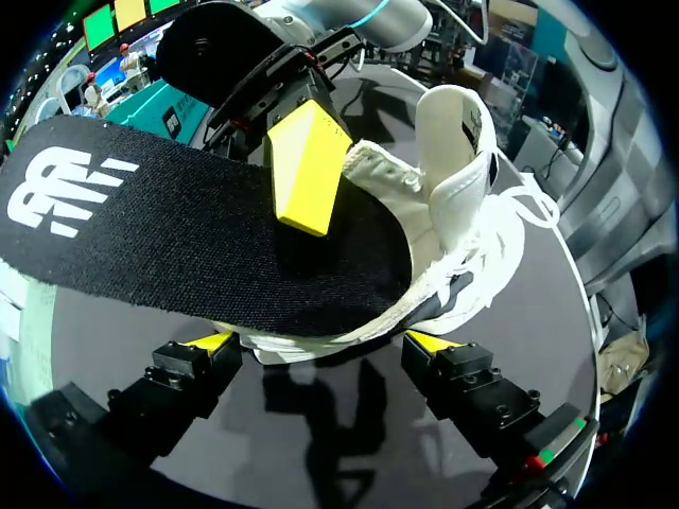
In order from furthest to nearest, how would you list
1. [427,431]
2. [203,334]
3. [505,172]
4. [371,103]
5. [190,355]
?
[371,103]
[505,172]
[203,334]
[427,431]
[190,355]

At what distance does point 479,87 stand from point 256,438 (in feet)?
12.623

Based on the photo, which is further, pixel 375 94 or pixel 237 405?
pixel 375 94

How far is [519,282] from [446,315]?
0.144m

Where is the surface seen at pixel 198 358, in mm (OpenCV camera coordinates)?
(-49, 38, 65)

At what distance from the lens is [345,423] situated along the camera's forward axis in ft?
0.472

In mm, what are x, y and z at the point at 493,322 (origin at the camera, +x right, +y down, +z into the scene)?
(166, 71, 180)

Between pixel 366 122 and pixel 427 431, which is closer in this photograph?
pixel 427 431

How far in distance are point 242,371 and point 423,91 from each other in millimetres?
738

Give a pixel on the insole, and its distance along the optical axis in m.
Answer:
(181, 234), 0.060 m

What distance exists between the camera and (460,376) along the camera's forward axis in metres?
0.062

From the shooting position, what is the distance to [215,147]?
0.402 ft

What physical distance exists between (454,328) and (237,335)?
17.9cm

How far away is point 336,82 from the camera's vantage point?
47.8 cm

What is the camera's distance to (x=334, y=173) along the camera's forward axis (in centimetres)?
7.4

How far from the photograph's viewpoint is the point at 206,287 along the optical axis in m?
0.064

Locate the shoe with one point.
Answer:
(467, 203)

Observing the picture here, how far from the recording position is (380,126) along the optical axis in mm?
346

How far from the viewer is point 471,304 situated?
0.160m
